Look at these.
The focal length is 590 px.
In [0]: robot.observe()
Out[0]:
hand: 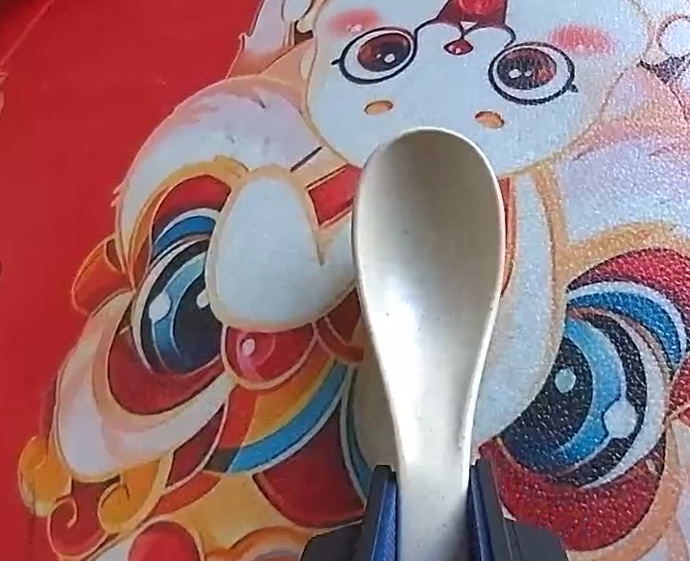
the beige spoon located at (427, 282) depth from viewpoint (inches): 5.2
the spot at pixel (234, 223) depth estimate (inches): 7.0
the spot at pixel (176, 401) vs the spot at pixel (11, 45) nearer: spot at pixel (176, 401)
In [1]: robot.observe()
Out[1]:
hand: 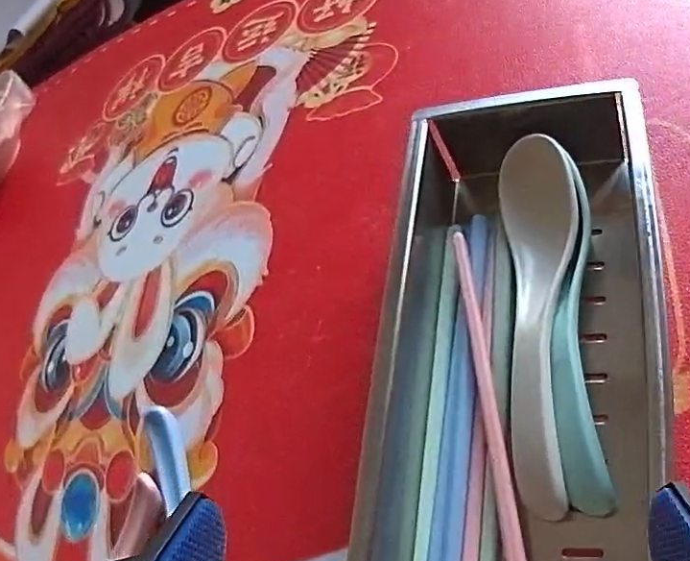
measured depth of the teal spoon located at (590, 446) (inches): 6.7
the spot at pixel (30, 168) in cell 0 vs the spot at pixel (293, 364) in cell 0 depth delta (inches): 3.2
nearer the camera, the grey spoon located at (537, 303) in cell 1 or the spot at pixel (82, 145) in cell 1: grey spoon located at (537, 303) in cell 1
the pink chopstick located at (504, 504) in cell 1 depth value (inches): 7.0
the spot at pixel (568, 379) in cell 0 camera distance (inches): 5.1
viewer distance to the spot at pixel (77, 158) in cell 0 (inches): 8.7
